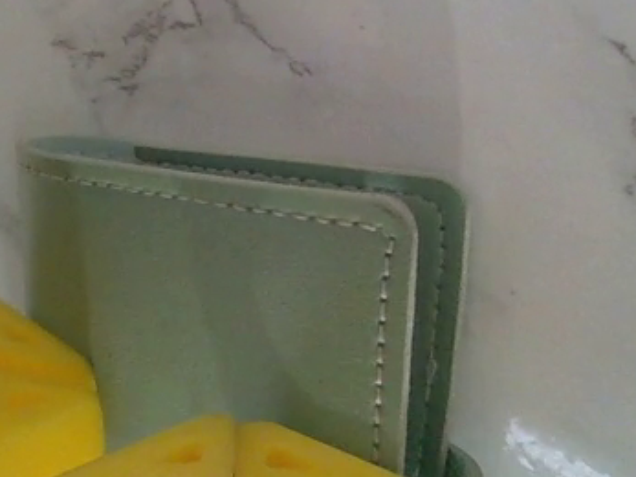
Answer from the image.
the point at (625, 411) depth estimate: 4.1 in
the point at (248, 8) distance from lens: 4.4 in
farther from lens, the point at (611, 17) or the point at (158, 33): The point at (158, 33)
